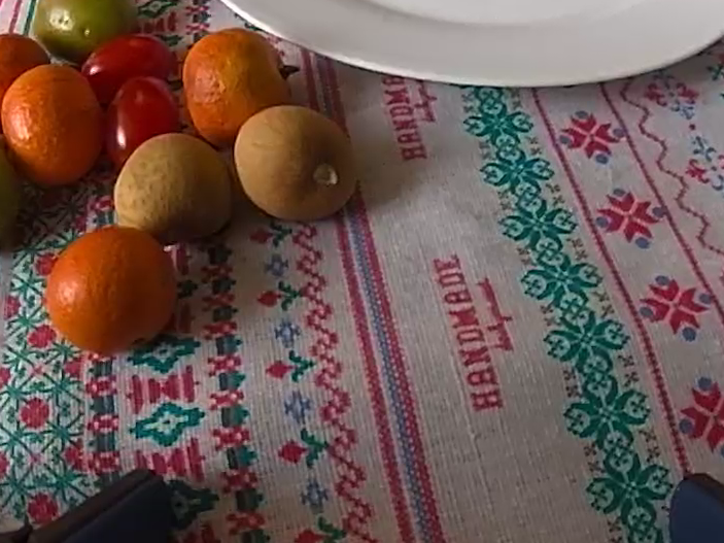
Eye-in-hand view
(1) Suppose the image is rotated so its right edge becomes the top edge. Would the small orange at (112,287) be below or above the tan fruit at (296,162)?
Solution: Below
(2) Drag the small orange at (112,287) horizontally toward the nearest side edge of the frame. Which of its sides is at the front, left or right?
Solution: Left
